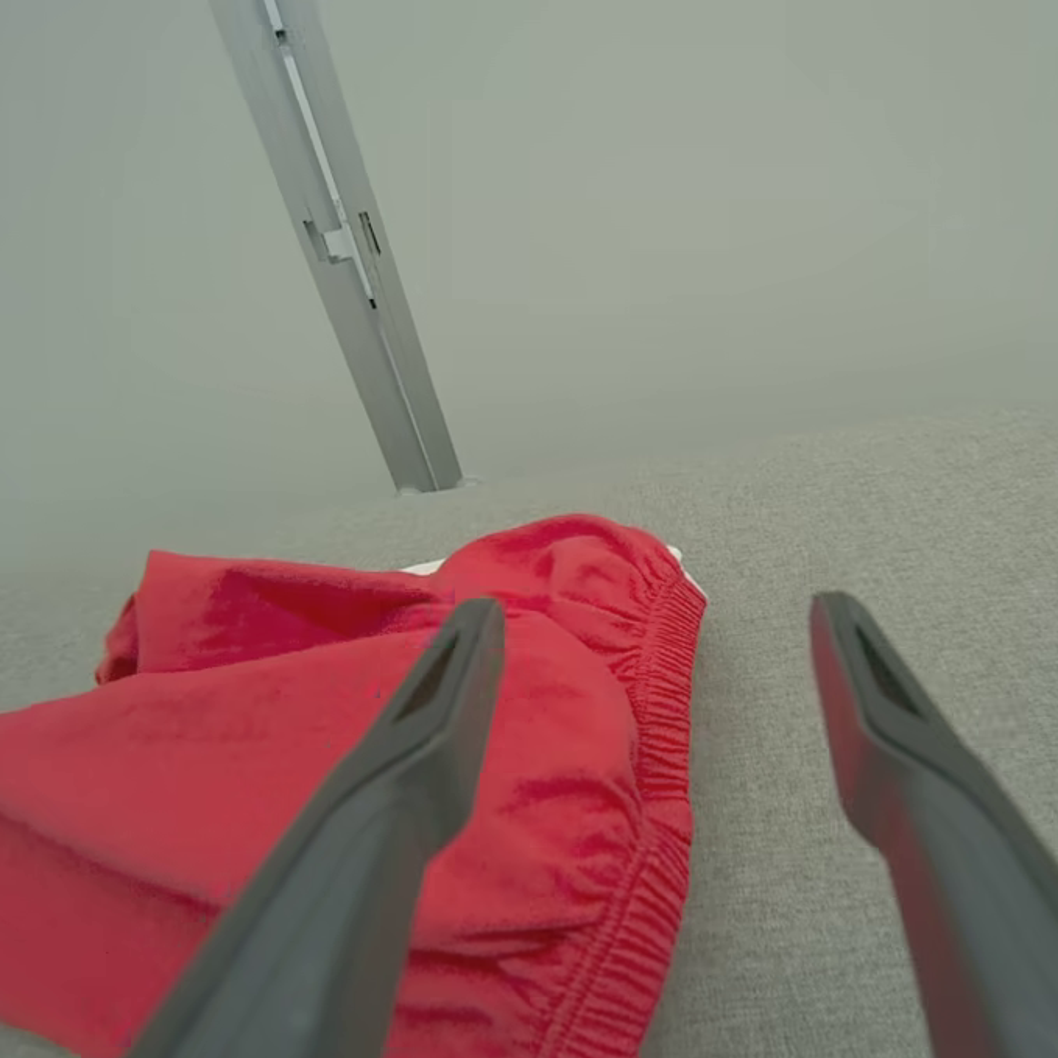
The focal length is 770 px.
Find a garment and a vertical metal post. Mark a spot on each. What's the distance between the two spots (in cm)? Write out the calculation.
Garment: at (38, 839), depth ≈ 22.3 cm
Vertical metal post: at (362, 278), depth ≈ 69.6 cm
Gap across the image ≈ 34.5 cm
Depth gap = 69.6 − 22.3 = 47.3 cm
Total distance = √(gap across the image² + depth gap²) = √(34.5² + 47.3²) = 58.5 cm
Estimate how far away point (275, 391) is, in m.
0.751
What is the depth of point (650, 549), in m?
0.273
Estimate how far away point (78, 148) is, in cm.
64.1
